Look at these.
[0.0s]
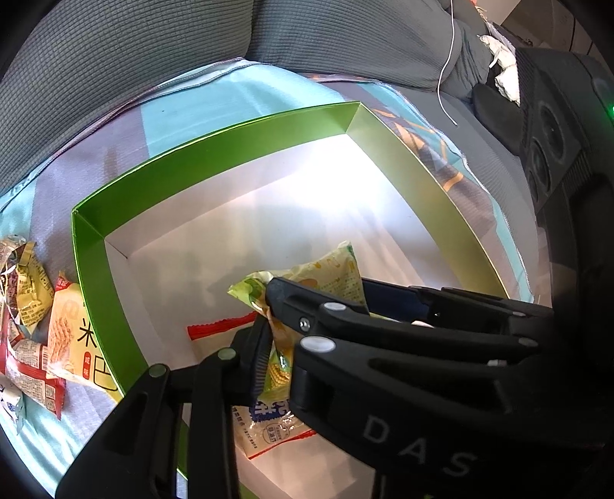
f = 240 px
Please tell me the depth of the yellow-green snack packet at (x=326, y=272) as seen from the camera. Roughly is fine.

~12 cm

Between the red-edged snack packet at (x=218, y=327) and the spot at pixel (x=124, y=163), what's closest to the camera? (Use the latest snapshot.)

The red-edged snack packet at (x=218, y=327)

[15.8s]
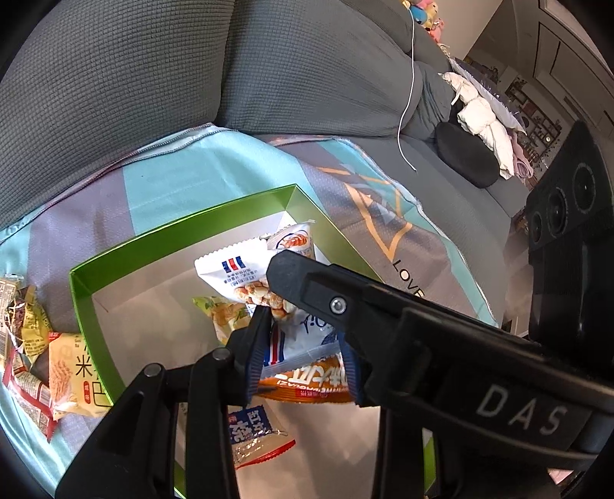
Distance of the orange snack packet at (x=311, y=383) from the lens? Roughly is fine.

~12 cm

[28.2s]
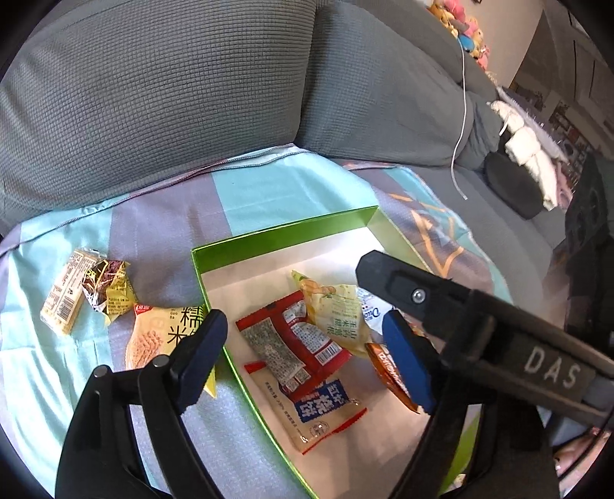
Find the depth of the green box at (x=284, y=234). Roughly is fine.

~20 cm

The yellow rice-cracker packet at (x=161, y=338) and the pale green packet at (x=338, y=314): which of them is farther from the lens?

The pale green packet

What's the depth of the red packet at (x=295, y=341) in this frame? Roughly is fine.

~17 cm

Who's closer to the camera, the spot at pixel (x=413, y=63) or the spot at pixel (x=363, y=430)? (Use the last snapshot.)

The spot at pixel (x=363, y=430)

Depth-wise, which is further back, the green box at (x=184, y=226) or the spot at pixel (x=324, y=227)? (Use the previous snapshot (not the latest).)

The spot at pixel (x=324, y=227)

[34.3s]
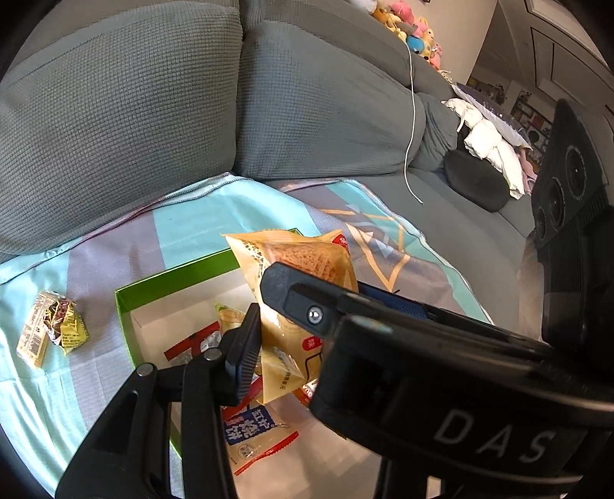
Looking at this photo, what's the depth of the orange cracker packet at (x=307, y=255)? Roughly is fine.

~11 cm

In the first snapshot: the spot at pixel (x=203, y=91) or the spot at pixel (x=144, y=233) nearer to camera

The spot at pixel (x=144, y=233)

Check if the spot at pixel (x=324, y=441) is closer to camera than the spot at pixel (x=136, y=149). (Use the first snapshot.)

Yep

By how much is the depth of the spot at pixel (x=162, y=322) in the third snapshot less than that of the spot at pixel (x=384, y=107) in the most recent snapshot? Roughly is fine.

34 cm

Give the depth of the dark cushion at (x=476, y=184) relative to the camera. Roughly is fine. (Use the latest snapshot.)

~83 cm

